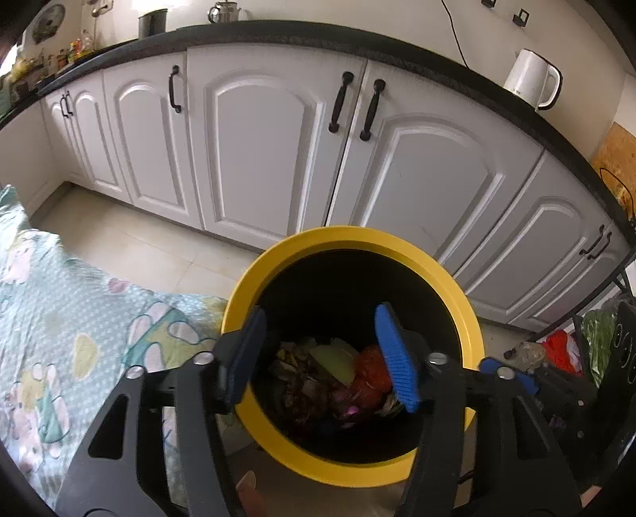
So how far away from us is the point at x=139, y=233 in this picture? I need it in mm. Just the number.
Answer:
840
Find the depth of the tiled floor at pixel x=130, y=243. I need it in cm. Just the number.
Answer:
80.7
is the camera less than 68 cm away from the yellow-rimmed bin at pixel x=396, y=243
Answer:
yes
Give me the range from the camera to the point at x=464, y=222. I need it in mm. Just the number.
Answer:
500
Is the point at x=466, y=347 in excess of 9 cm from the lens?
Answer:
yes
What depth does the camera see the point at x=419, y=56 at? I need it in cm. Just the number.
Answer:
27.4
